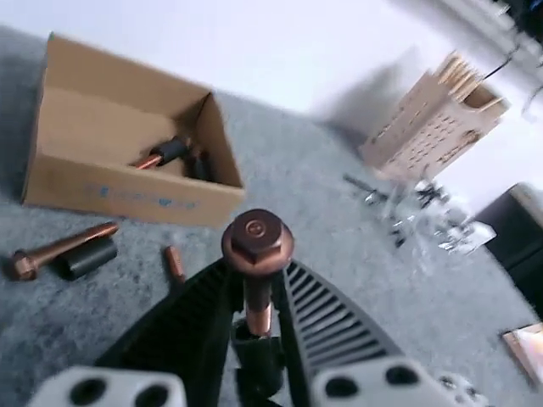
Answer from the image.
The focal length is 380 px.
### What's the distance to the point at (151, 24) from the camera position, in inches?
approximately 17 inches

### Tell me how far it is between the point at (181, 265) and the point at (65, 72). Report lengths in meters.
approximately 0.21 meters

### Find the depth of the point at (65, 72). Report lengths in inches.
approximately 13 inches

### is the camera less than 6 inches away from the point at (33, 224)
no

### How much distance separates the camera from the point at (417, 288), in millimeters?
approximately 446 millimeters

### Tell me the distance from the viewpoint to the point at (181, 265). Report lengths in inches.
approximately 11 inches

